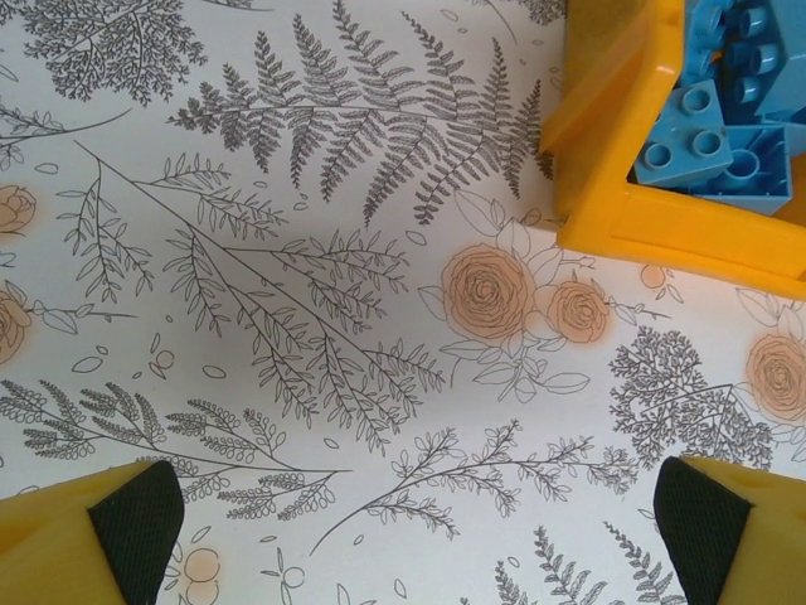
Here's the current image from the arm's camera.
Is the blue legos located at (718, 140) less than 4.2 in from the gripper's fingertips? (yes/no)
no
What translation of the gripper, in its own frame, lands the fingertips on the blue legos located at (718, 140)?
4.2 in to the right; 1.9 in up; 4.3 in forward
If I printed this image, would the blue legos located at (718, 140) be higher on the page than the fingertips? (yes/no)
yes
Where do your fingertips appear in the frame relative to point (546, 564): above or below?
above
